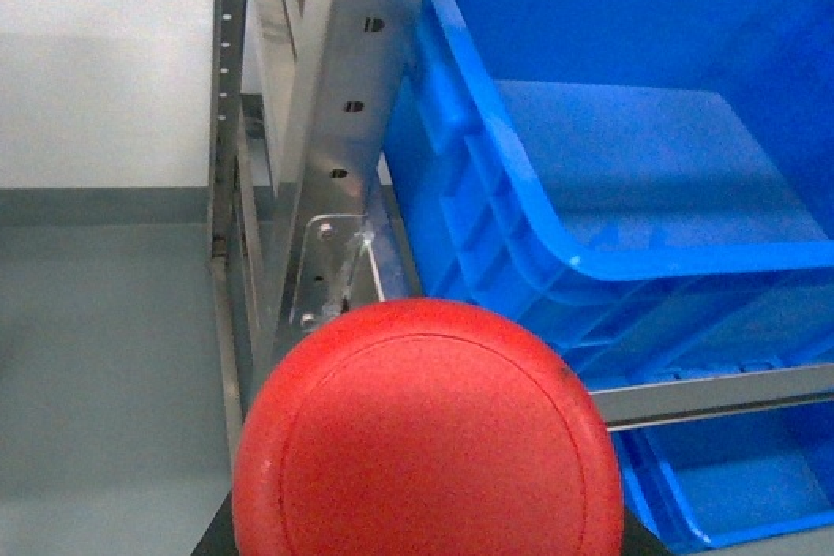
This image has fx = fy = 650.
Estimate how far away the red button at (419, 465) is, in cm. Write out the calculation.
True span ≈ 3.7 cm
Opposite edges: (236, 465), (618, 465)
Apparent span = 618 - 236 = 382 px
Depth = focal length * true span / apparent span = 650 * 3.7 / 382 = 6.3 cm
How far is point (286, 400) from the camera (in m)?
0.062
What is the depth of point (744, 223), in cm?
57.8
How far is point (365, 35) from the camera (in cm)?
33.3
